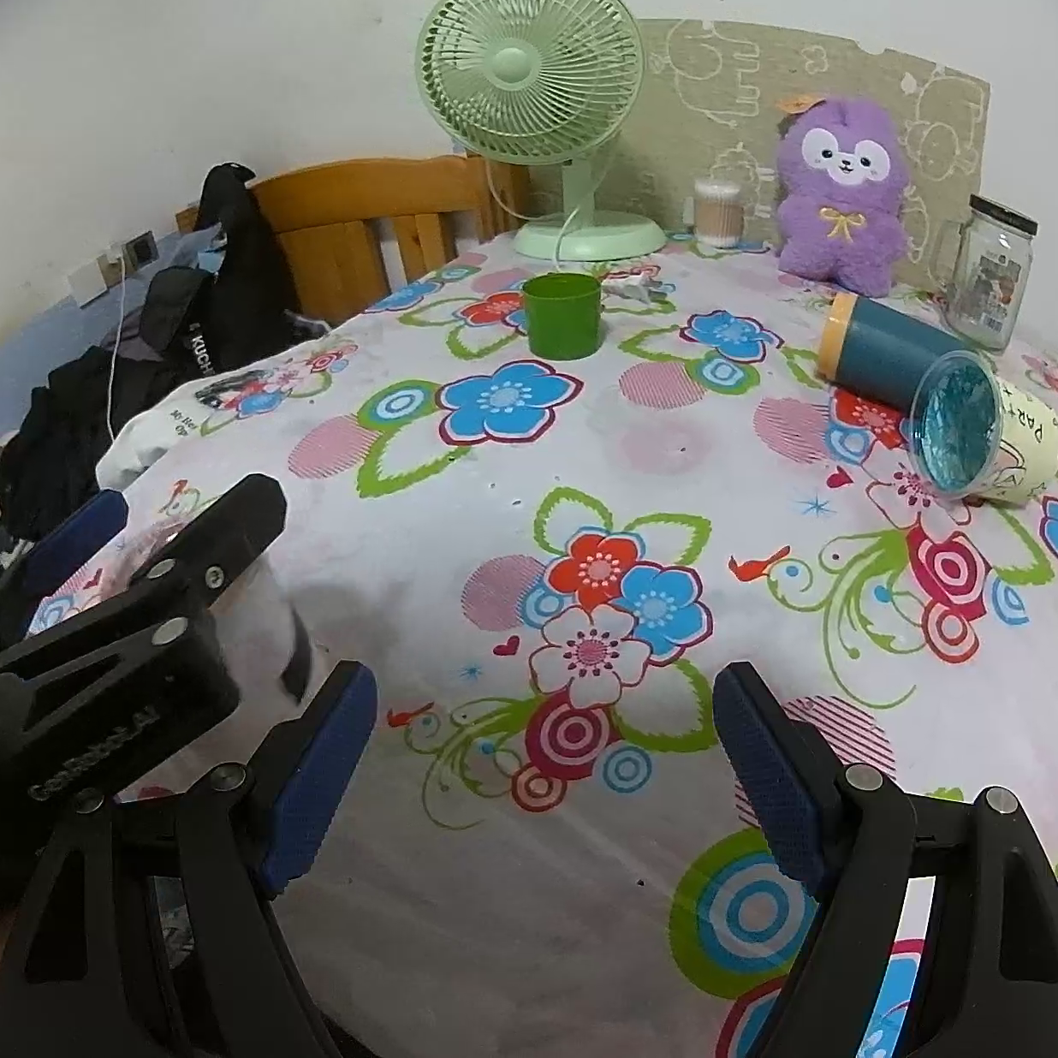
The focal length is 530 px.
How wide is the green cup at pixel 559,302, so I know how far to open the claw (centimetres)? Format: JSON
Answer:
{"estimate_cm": 4.8}
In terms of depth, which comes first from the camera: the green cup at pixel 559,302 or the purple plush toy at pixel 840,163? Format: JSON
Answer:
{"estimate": "green cup"}
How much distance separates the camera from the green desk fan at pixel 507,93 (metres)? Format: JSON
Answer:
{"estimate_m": 0.344}
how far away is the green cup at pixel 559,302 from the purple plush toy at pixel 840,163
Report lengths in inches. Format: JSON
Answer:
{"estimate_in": 13.8}
